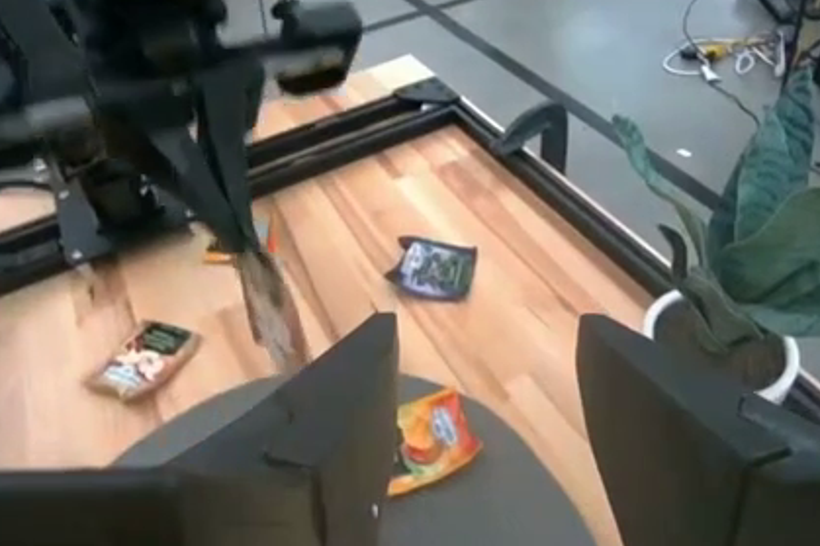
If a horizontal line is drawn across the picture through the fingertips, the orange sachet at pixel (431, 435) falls below it.
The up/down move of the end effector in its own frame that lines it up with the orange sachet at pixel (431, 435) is 23.0 centimeters down.
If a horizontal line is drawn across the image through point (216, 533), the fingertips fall above it.
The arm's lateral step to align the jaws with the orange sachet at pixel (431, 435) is 1.3 centimeters left.
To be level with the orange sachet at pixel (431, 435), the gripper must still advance 26.7 centimeters.
